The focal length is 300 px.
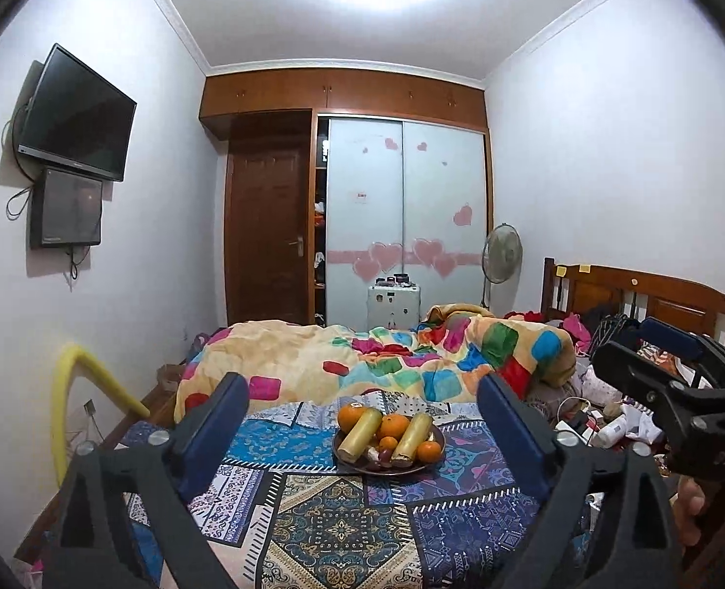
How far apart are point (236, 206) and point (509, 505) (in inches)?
119.16

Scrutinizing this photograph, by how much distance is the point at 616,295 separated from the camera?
3.617ft

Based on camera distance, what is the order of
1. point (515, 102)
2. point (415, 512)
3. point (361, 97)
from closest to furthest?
point (415, 512) → point (515, 102) → point (361, 97)

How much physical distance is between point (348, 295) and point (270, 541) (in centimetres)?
211.4

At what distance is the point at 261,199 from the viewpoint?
2.71 metres

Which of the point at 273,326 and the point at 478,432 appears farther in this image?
the point at 273,326

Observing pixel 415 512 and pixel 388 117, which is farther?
pixel 388 117

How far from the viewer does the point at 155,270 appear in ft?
5.16

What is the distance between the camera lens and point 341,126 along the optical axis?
2171 millimetres

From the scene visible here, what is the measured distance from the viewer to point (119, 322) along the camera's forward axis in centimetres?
116.8

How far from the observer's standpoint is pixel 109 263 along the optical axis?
1.09 meters

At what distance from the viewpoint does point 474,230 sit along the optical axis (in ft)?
7.84

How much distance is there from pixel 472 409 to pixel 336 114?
2296 mm

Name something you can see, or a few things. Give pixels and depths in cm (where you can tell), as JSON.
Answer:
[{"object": "colourful patch blanket", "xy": [387, 363], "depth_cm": 97.2}, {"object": "wooden headboard", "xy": [646, 300]}, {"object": "patchwork cloth", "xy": [334, 529], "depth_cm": 29.1}, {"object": "yellow curved bar", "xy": [60, 409]}]

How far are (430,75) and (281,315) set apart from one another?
8.818ft

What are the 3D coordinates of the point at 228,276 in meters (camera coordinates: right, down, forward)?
(-1.334, -0.181, 2.776)

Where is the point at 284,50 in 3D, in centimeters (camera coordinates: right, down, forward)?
(-64.2, -198.9, 178.7)

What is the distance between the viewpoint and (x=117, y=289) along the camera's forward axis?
1.16 meters
